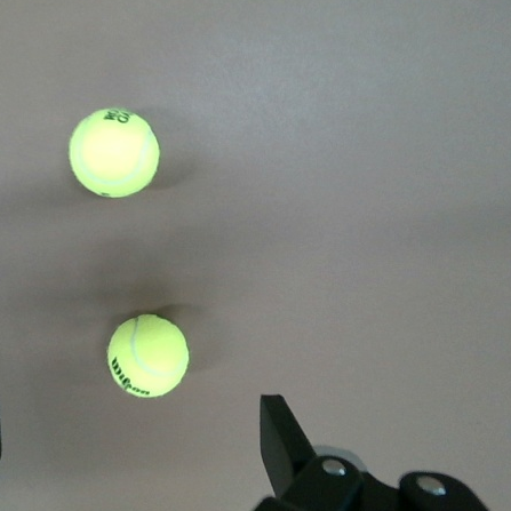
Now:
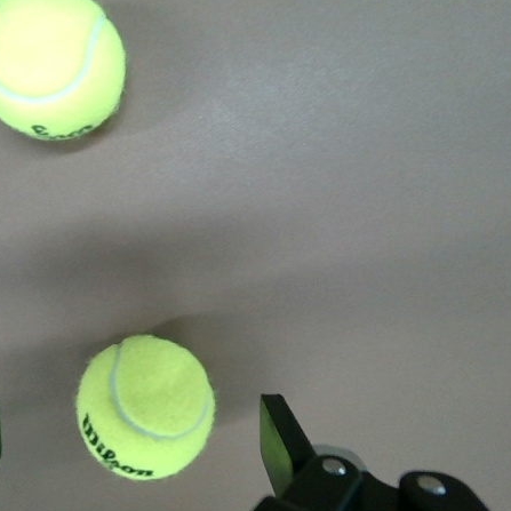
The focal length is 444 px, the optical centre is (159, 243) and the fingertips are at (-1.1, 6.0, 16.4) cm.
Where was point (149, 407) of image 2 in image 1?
[152, 358]
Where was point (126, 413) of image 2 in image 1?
[138, 359]
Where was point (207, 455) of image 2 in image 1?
[180, 387]
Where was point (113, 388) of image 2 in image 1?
[133, 345]
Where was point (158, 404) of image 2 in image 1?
[157, 356]
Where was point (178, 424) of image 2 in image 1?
[167, 369]
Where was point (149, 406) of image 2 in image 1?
[152, 357]
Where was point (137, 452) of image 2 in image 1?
[142, 381]
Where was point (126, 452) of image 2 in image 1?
[136, 380]
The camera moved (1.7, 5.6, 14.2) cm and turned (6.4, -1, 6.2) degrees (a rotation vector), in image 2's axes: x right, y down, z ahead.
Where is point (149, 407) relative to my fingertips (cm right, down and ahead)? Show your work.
Same point in image 1: (152, 358)
Lens distortion: small
Corrected for the turn = (152, 358) rotated by (-6.4, 1, -6.2) degrees = (175, 412)
Disparity in x = 175 - 149 = 26 px
Pixels from centre = 175 - 159 = 16 px
Depth = (focal length * move right - pixels from centre * move ahead) / disparity = (444 * 1.7 - 16 * 14.2) / 26 = (754.8 - 227.2) / 26 = 527.6 / 26 = 20.3 cm
Right of the camera = (x - centre x) * depth / focal length = (149 - 159) * 20.3 / 444 = -0.5 cm
Down from the camera = (y - centre y) * depth / focal length = (407 - 243) * 20.3 / 444 = 7.5 cm
Offset = (right, down, depth) - fingertips = (-0.5, 7.5, 20.3) - (-1.1, 6.0, 16.4) = (0.6, 1.5, 3.9) cm
Is that point where the fingertips would close? no
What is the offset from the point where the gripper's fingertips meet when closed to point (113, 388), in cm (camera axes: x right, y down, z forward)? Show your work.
Same point in image 1: (133, 345)
Lens distortion: small
Corrected for the turn = (133, 345) rotated by (-6.4, 1, -6.2) degrees = (154, 401)
Disparity in x = 154 - 113 = 41 px
Pixels from centre = 154 - 159 = -5 px
Depth = (focal length * move right - pixels from centre * move ahead) / disparity = (444 * 1.7 - (-5) * 14.2) / 41 = (754.8 - (-71)) / 41 = 825.8 / 41 = 20.1 cm
Right of the camera = (x - centre x) * depth / focal length = (113 - 159) * 20.1 / 444 = -2.1 cm
Down from the camera = (y - centre y) * depth / focal length = (388 - 243) * 20.1 / 444 = 6.6 cm
Offset = (right, down, depth) - fingertips = (-2.1, 6.6, 20.1) - (-1.1, 6.0, 16.4) = (-1.0, 0.6, 3.7) cm
Is that point where the fingertips would close? no
